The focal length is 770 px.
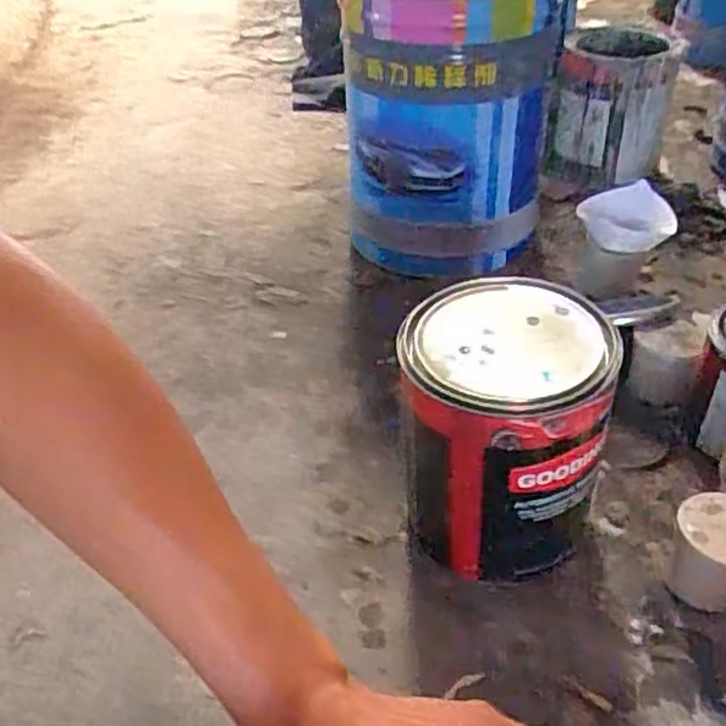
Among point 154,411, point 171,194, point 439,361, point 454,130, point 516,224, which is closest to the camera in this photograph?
point 154,411

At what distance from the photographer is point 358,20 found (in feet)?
2.791

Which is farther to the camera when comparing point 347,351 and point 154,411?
point 347,351

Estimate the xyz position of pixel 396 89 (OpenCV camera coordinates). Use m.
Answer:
(0.038, -0.306, 0.868)

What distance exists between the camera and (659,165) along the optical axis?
1.265 meters

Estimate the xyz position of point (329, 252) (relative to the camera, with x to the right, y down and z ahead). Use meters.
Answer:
(-0.047, -0.155, 1.081)

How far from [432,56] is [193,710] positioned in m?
0.695

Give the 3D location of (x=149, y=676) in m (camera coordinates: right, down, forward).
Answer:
(-0.166, 0.244, 0.590)

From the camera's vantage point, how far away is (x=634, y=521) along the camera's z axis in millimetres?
679

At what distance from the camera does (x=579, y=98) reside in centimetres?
112.3

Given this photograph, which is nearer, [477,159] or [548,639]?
[548,639]

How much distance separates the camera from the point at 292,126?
1.442 meters

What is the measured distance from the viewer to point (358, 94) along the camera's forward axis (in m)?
0.915

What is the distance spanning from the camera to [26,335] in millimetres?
305

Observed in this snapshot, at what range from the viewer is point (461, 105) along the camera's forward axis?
0.867 meters

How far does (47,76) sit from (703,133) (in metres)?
1.285

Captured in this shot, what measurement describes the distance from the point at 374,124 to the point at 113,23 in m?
1.376

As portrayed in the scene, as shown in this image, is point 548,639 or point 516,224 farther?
point 516,224

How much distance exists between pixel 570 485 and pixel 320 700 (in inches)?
12.63

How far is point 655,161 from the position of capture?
4.077 feet

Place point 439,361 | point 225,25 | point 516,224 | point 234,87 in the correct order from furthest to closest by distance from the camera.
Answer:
point 225,25 → point 234,87 → point 516,224 → point 439,361

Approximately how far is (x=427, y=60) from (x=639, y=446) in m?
0.480

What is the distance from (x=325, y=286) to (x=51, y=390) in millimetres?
727
